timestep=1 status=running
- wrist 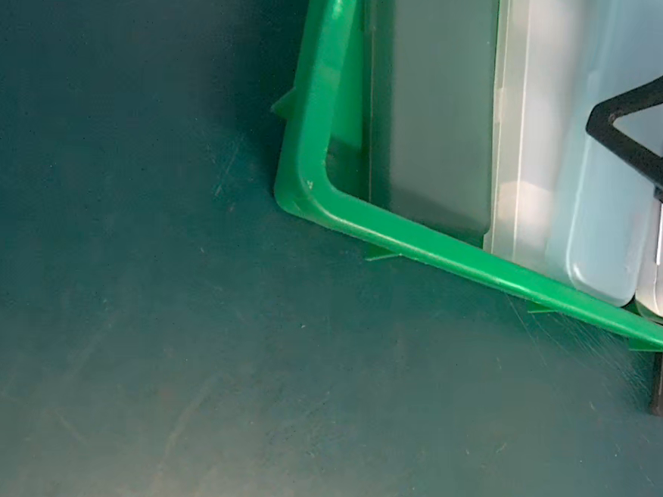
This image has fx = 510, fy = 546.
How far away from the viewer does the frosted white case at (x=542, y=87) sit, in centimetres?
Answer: 29.2 cm.
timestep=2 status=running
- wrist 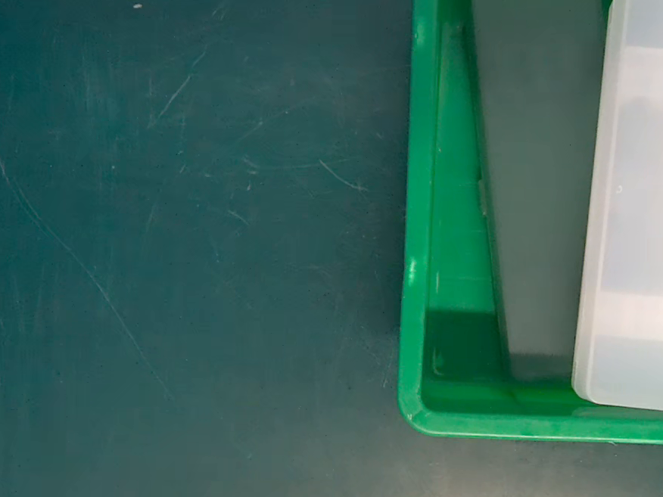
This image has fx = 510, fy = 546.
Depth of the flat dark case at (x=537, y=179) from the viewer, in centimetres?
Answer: 26.0 cm.
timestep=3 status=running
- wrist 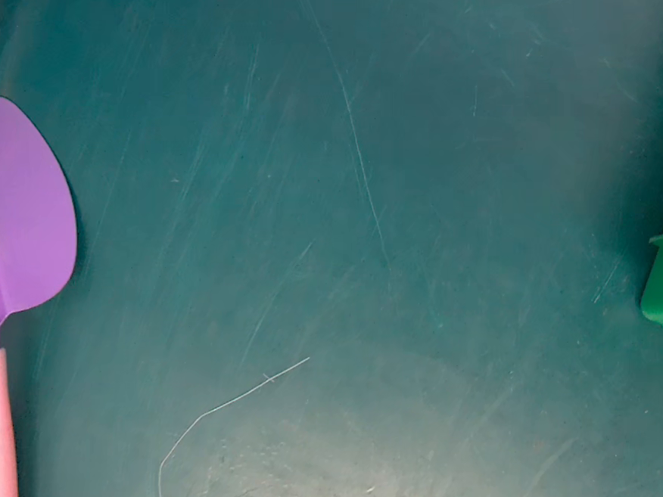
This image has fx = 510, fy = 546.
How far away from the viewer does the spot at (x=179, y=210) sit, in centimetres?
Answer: 27.9 cm.
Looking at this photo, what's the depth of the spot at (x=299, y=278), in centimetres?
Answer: 27.3 cm.
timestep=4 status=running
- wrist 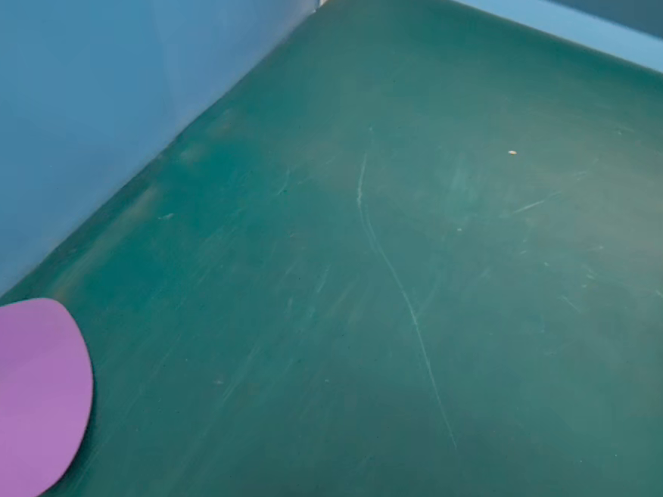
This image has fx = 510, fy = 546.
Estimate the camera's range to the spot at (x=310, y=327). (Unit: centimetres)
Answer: 23.8 cm.
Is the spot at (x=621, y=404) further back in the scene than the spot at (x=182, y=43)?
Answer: Nope.
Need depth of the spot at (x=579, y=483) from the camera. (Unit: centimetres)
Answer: 18.9 cm.
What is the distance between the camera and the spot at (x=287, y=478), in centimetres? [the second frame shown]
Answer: 30.0 cm.
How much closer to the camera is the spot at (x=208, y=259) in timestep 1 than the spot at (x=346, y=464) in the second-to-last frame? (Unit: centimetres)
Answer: 3.8 cm.
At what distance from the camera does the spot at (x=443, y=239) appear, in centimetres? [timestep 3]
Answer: 26.8 cm.
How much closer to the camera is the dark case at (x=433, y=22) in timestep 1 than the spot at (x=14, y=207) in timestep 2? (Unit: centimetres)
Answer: 7.7 cm.
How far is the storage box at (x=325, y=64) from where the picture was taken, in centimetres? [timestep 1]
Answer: 18.8 cm.
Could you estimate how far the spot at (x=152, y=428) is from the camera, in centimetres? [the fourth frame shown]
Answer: 21.1 cm.
